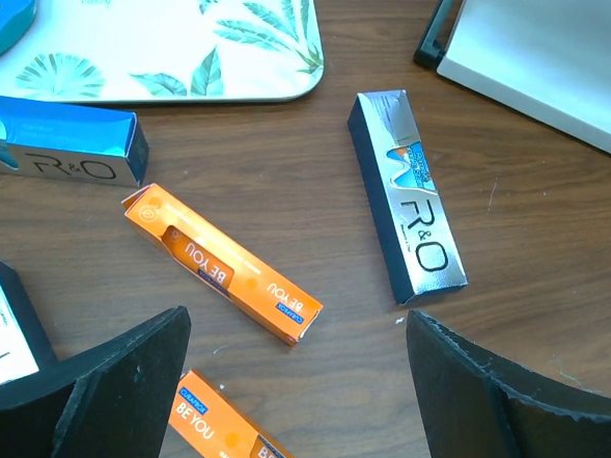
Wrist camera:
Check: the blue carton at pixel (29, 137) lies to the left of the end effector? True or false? True
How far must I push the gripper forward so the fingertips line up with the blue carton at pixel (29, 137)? About 17.7 cm
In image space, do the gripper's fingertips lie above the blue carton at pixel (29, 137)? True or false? False
